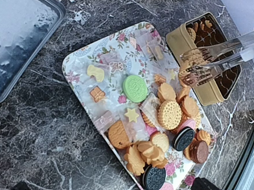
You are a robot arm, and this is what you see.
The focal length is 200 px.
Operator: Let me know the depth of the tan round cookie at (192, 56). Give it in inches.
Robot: Around 11.6 in
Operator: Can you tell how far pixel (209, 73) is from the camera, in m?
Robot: Around 0.267 m
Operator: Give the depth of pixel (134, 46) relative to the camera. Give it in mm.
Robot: Around 342 mm
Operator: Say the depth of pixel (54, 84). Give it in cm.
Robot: Around 24.9 cm
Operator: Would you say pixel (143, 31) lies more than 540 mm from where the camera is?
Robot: No
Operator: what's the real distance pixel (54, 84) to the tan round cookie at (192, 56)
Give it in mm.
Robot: Around 208 mm
